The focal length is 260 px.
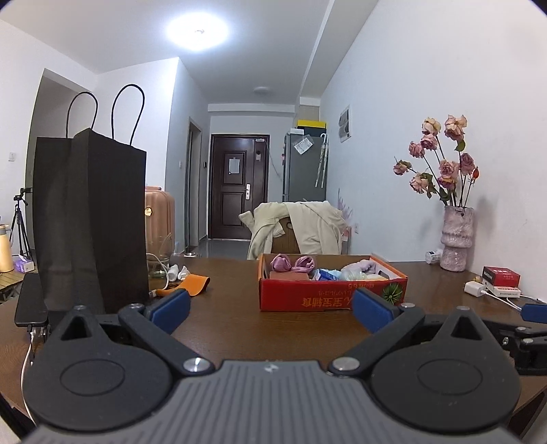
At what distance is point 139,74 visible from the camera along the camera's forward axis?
8.423ft

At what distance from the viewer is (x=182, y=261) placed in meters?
0.833

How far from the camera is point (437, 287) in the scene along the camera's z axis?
62.1cm

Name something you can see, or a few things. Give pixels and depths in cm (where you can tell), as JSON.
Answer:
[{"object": "lilac cloth", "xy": [359, 265]}, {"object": "brown table", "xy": [239, 324], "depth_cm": 44.3}, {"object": "red cardboard box", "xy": [328, 296], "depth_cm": 49.8}, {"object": "red book", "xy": [501, 275]}, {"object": "tall black paper bag", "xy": [91, 222], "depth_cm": 27.4}, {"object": "orange cloth", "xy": [195, 284], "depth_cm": 58.7}]

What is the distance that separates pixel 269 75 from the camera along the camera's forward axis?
3.249 m

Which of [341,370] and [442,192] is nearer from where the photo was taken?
[341,370]

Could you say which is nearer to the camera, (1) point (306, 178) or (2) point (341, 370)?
(2) point (341, 370)

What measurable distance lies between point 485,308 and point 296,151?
3.056 meters

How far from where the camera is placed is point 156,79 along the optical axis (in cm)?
259.5

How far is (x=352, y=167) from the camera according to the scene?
2274mm

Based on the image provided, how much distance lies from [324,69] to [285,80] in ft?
2.833

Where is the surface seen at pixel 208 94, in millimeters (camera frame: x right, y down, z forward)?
(-1144, -2359, 3978)

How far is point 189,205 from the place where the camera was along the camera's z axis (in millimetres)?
4105

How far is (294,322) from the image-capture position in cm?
46.1

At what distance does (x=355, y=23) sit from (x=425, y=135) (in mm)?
1784

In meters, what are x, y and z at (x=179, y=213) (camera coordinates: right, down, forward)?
(-1.315, -0.195, 3.433)

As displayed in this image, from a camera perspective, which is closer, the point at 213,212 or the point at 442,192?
the point at 442,192

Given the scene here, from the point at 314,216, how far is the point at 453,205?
2.551 ft
